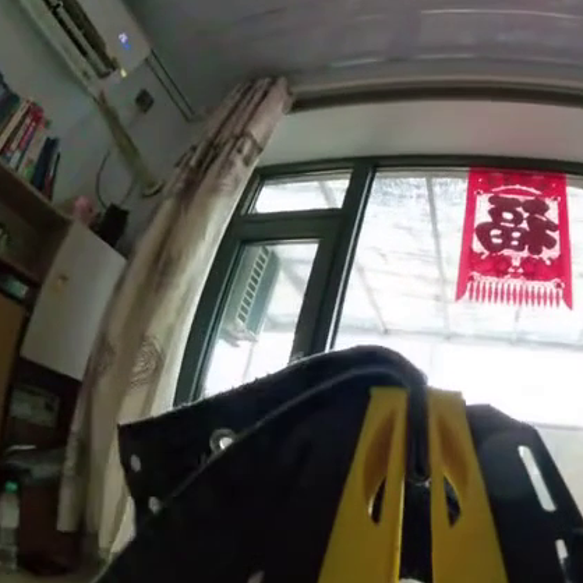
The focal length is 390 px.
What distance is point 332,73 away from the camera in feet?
7.084

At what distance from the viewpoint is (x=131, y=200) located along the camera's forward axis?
2229 mm

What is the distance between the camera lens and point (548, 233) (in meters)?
1.760

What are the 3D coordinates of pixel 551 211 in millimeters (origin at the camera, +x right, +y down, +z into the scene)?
(1346, -509, 1800)

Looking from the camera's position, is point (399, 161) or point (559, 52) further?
point (399, 161)

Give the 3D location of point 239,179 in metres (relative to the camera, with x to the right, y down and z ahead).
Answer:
(-0.270, -0.541, 1.943)

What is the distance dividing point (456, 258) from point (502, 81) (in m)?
0.995

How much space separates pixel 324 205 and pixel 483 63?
3.950 ft

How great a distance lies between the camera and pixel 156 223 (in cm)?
185.5

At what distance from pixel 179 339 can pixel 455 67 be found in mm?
1879

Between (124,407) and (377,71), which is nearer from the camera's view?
(124,407)

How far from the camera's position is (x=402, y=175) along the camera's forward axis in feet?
7.537

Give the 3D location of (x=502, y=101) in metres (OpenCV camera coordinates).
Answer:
(0.983, -1.050, 1.743)

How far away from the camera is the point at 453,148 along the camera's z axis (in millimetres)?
2133

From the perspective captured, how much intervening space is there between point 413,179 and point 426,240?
43.3 cm

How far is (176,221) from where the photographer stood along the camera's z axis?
1843mm

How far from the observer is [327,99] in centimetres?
220.4

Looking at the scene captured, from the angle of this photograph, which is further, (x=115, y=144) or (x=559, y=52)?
(x=115, y=144)

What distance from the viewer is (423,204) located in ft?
7.123

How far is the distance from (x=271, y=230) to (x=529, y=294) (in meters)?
1.485

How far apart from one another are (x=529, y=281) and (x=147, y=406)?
1820mm
